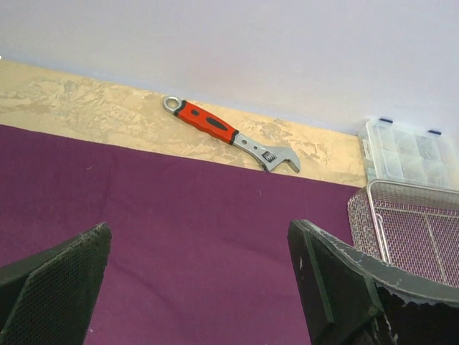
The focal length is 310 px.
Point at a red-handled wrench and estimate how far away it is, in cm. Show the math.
Pixel: (270, 154)
Edges: (165, 108), (299, 169)
Apparent span = √((299 − 165)² + (169 − 108)²) = 147 px
True span ≈ 24.7 cm
Depth = focal length × true span / apparent span = 310 × 24.7 / 147 = 52.1 cm
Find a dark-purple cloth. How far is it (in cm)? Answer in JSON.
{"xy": [16, 187], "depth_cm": 39.6}
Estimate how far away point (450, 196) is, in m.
0.537
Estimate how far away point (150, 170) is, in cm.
45.6
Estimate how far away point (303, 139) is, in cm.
56.6
